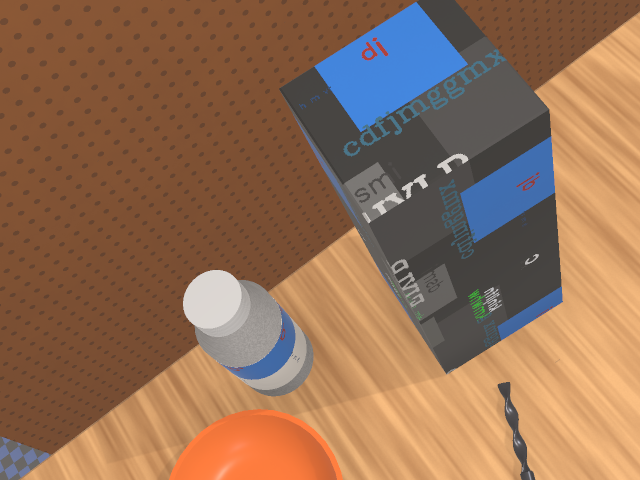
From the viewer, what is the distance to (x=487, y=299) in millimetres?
430

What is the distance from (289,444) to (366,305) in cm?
9.1

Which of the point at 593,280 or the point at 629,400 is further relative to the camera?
the point at 593,280

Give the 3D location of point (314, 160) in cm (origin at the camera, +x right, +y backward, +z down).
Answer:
(-0.6, -99.4, -8.8)

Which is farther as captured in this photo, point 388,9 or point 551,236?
point 388,9

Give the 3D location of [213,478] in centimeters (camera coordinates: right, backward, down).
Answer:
(-5.9, -49.6, 13.2)

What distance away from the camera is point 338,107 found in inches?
13.23

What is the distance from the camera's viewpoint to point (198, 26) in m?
0.75

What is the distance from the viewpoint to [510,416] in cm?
46.8

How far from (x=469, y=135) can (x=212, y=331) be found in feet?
0.57

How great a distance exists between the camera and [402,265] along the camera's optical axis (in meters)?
0.35

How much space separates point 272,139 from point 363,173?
0.61m

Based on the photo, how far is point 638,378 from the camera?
463 mm

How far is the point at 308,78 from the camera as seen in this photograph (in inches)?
13.59

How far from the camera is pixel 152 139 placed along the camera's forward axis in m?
0.82

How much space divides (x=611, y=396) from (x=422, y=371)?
0.10 meters
